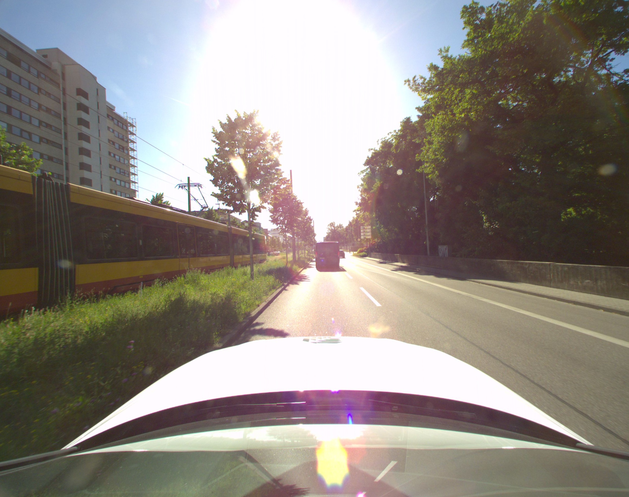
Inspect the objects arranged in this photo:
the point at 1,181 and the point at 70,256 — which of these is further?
the point at 70,256

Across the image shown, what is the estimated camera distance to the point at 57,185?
227 inches

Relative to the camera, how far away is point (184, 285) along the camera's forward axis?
9.46m

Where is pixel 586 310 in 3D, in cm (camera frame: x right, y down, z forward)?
(615, 144, 540)

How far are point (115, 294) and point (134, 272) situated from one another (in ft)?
3.00

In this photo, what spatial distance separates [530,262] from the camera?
8469 mm

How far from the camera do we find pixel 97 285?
6.59 meters

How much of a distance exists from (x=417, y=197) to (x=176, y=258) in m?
19.4

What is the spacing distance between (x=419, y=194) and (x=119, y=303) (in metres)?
20.6

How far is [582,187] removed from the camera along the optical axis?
14.0 metres

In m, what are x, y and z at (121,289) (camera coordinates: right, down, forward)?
(-6.19, 1.32, 7.37)

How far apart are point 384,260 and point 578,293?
2021 centimetres

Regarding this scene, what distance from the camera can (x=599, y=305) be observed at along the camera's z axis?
5577mm

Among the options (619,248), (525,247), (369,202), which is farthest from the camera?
(369,202)

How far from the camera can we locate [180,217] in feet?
35.7

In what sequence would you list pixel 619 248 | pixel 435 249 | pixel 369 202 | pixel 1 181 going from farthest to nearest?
pixel 369 202 → pixel 435 249 → pixel 619 248 → pixel 1 181

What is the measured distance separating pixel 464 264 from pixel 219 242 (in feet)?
48.1

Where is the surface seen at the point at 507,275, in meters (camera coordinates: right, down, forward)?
(7.66, 1.15, 9.56)

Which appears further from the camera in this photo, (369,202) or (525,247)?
(369,202)

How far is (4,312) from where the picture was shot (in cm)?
479

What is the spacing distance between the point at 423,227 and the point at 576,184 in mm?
8994

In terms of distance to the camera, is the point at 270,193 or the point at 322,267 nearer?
the point at 270,193

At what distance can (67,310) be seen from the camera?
5589mm
